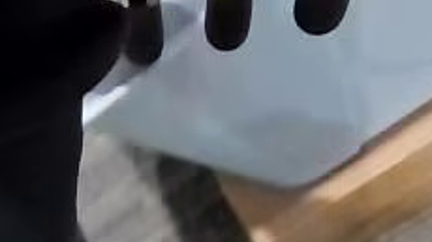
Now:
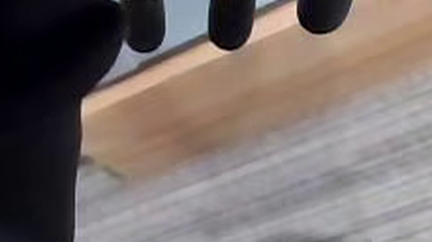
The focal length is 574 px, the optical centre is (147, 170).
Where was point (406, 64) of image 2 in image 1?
out of view
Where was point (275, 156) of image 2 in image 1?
out of view
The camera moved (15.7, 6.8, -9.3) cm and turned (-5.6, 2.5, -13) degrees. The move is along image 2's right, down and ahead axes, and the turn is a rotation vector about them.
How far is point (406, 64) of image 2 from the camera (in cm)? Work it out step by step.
Same point in image 1: out of view, so can't triangulate
Estimated depth ≈ 57.1 cm
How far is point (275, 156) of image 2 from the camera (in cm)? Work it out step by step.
Same point in image 1: out of view, so can't triangulate
Estimated depth ≈ 60.8 cm
